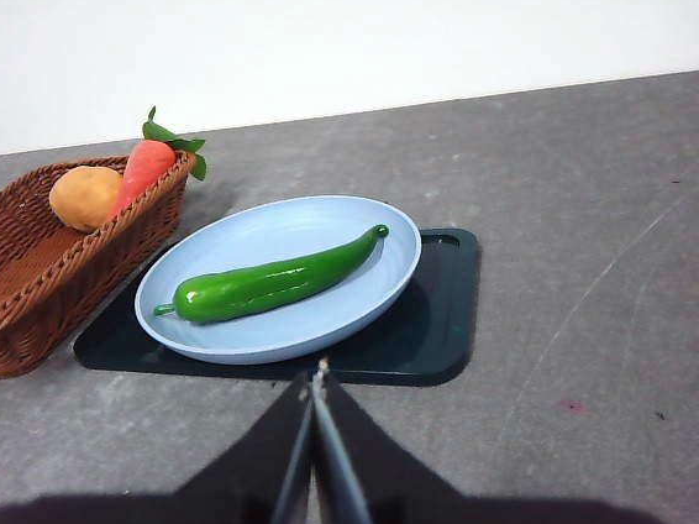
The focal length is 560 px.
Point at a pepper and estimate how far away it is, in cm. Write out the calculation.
Position in the image: (247, 291)
Endpoints: (156, 314), (369, 254)
Span in the image = √((369 − 156)² + (314 − 254)²) = 221 px
Physical span ≈ 15.0 cm
Distance from the camera = focal length × physical span ÷ span in the image = 560 × 15.0 ÷ 221 = 38.0 cm
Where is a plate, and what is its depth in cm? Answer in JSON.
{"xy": [297, 226], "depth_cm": 45.8}
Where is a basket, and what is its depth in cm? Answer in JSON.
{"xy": [5, 278], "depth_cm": 49.2}
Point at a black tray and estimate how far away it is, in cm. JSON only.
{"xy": [418, 344], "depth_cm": 32.0}
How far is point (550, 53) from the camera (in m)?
0.654
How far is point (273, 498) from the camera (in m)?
0.078
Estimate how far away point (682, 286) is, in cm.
32.5
